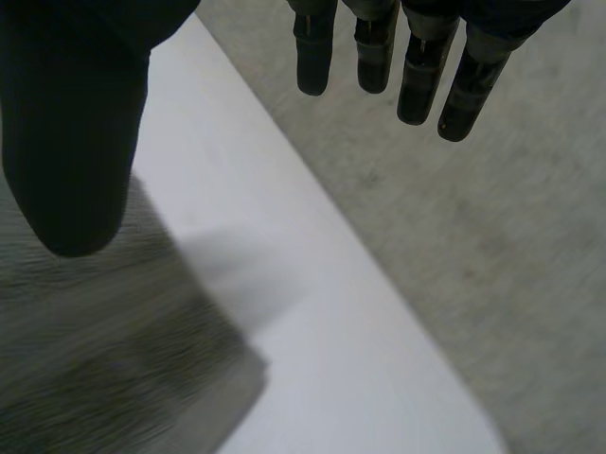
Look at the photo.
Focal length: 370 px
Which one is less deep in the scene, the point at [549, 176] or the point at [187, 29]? The point at [549, 176] sits closer.
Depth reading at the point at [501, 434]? It's 560 millimeters away.
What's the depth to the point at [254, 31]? Its depth is about 649 millimeters.
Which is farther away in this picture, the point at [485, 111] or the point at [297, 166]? The point at [297, 166].
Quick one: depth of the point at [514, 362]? Depth: 541 millimeters.
